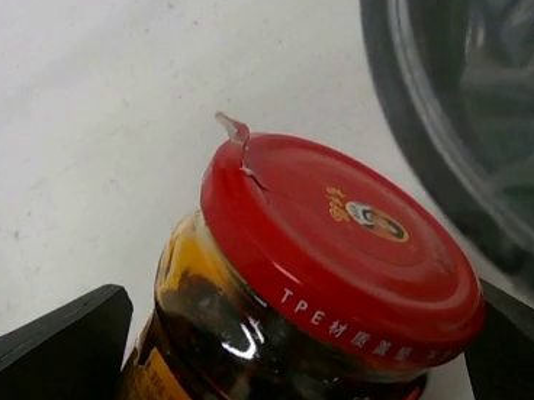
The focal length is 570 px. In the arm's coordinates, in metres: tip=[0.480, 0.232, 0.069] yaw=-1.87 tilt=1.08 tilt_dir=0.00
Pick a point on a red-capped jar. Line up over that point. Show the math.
Red-capped jar: at (314, 293)
Spot straight below the gripper: (292, 293)
Offset right in the image ≈ 0.034 m
Offset up in the image ≈ 0.000 m
Image right, in the arm's axes = (cos(yaw), sin(yaw)) = (cos(-1.87), sin(-1.87)) = (-0.295, -0.956)
Image up, in the arm's axes = (-sin(yaw), cos(yaw)) = (0.956, -0.295)
Move = offset right · image right + offset up · image up = 0.034 · (-0.295, -0.956) + 0.000 · (0.956, -0.295) = (-0.010, -0.033) m
Goal = tip + move = (0.480, 0.232) + (-0.010, -0.033) = (0.470, 0.199) m
Distance to move = √((-0.010)² + (-0.033)²) = 0.034 m
Already lined up (within 0.02 m)? 0.034 ≥ 0.02, so no
